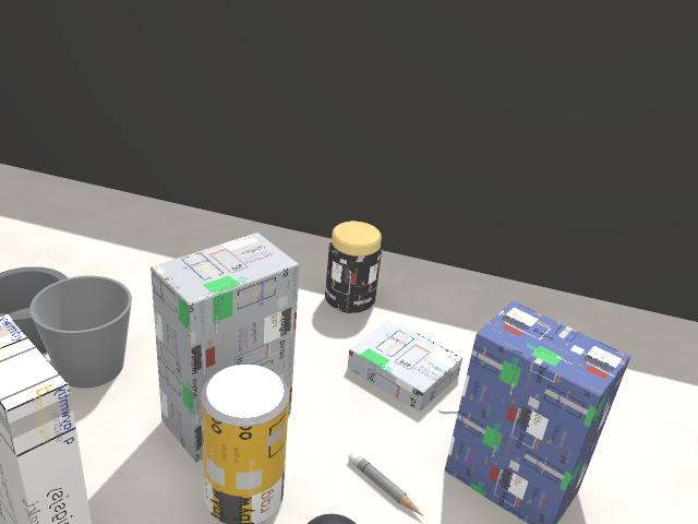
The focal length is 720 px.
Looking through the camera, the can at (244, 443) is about 52.9 cm away.
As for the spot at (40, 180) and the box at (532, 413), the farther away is the spot at (40, 180).
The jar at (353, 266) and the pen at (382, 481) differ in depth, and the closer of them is the pen.
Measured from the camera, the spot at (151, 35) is 106.4 cm away.
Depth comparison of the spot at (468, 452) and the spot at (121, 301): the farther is the spot at (121, 301).
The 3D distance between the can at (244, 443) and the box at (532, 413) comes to 22.2 cm.
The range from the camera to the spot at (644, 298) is 105.2 cm.
